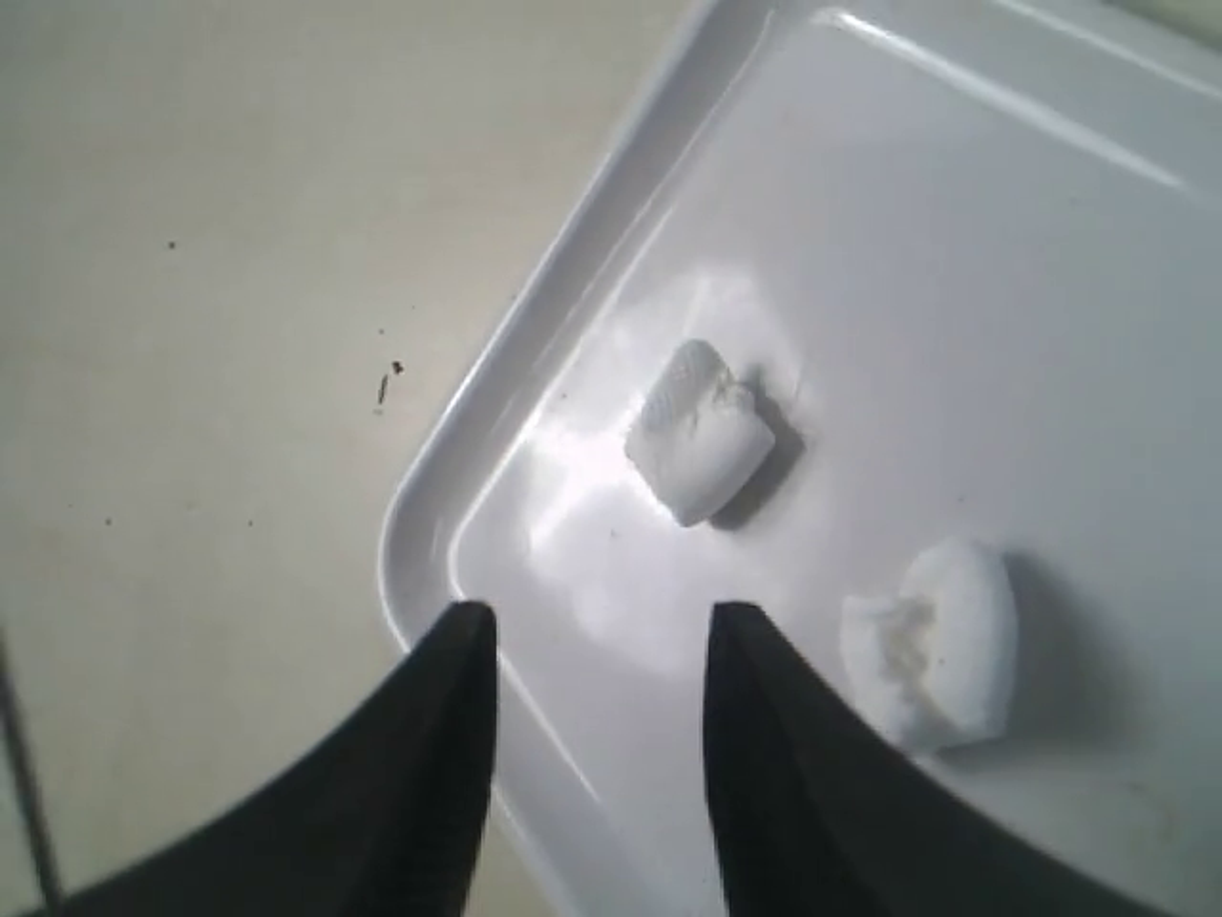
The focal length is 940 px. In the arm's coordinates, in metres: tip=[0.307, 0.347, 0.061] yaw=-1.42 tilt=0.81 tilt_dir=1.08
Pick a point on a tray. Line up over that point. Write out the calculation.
Tray: pixel (930, 214)
Spot straight below the gripper: (836, 624)
Offset right in the picture ≈ 0.017 m
Offset up in the picture ≈ 0.075 m
Picture right, in the arm's axes = (cos(yaw), sin(yaw)) = (cos(-1.42), sin(-1.42)) = (0.150, -0.989)
Picture up, in the arm's axes = (-sin(yaw), cos(yaw)) = (0.989, 0.150)
Move = offset right · picture right + offset up · picture up = 0.017 · (0.150, -0.989) + 0.075 · (0.989, 0.150) = (0.077, -0.006) m
New position = tip + move = (0.307, 0.347) + (0.077, -0.006) = (0.384, 0.341) m
Length of the move = √(0.077² + (-0.006)²) = 0.077 m
Lined up to begin with (within 0.02 m)? 0.077 ≥ 0.02, so no
